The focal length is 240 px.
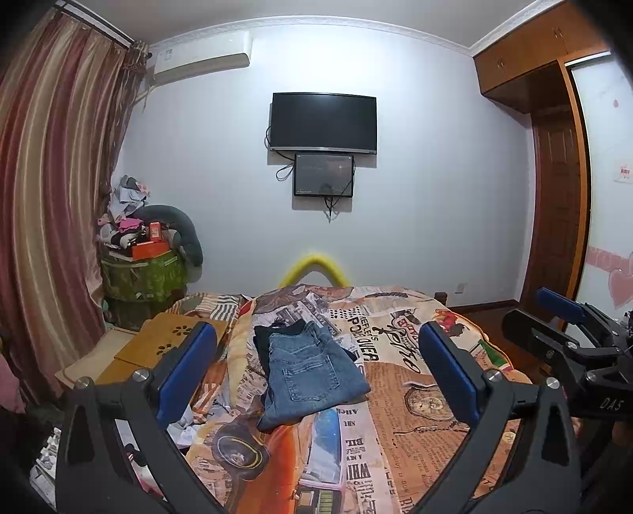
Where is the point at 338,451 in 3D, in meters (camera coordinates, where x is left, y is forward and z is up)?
(-0.032, 0.286, -0.304)

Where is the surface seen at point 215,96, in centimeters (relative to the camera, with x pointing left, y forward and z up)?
(76.1, 141.6, 119.1)

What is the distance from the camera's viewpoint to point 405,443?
29.3 centimetres

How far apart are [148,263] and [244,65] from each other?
1.572 meters

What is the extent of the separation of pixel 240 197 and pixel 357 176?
82.7cm

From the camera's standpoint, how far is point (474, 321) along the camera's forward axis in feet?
5.692

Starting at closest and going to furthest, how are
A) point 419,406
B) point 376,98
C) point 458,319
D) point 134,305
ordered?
point 419,406
point 458,319
point 134,305
point 376,98

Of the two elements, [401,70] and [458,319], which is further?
[401,70]

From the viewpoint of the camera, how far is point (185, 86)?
1.372 meters

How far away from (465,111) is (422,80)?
0.454 m

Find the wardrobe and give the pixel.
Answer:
(554, 158)

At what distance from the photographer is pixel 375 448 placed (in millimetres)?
282

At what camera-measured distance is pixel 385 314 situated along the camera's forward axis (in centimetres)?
86.3

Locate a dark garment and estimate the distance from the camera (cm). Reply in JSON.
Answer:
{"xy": [263, 340], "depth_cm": 67.8}

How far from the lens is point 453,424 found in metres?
0.330

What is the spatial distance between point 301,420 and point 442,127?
2024mm

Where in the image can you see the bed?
(435,395)

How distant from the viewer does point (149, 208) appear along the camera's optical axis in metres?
1.388

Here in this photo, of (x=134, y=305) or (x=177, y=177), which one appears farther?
(x=177, y=177)

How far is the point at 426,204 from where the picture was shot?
5.498 feet
